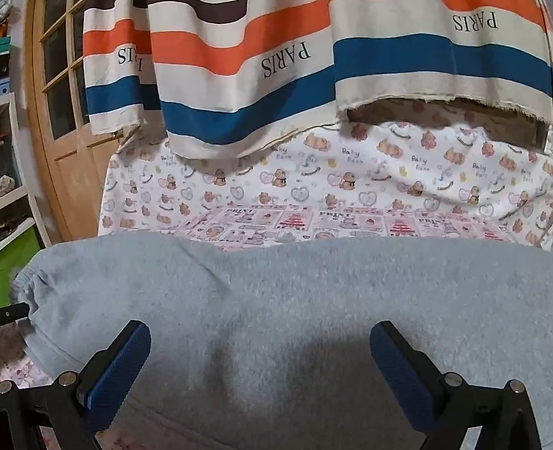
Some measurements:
What's the depth of the spot at pixel 352,371 in this frame?
roughly 16.0cm
Camera-to-spot at 303,312 range?
roughly 21.2cm
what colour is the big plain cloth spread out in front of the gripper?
bluish grey
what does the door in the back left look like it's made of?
wood with glass panes
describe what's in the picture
A grey piece of fabric is spread over a bed with a cartoon-print sheet, with a striped cloth hanging above it, a door and shelves at the left, and black gripper parts along the bottom edge.
